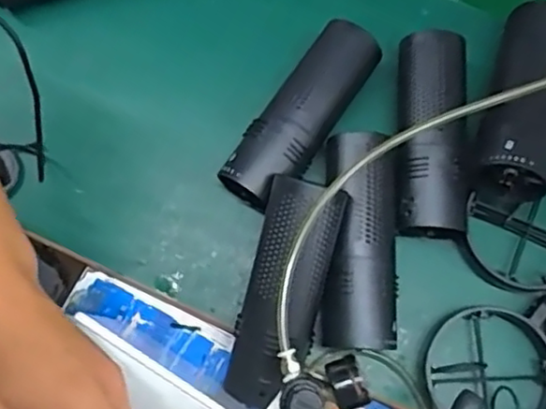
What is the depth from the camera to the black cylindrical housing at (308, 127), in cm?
51.9
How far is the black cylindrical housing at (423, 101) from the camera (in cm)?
51.7
